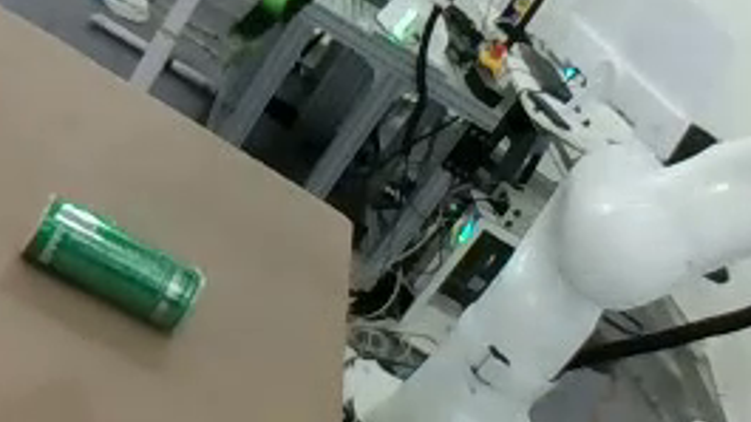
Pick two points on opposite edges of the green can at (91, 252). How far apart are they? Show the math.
Real span ≈ 13.0 cm
Edge pixels: (37, 224), (193, 304)
Apparent span = sqrt((193 - 37)^2 + (304 - 224)^2) = 175 px
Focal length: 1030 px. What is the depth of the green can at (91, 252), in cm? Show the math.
Depth = focal length * real span / apparent span = 1030 * 13.0 / 175 = 76.5 cm
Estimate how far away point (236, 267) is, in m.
0.911
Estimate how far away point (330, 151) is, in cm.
266.6
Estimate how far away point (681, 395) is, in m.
3.534
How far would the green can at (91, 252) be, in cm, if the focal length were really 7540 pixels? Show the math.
Depth = focal length * real span / apparent span = 7540 * 13.0 / 175 = 560.1 cm
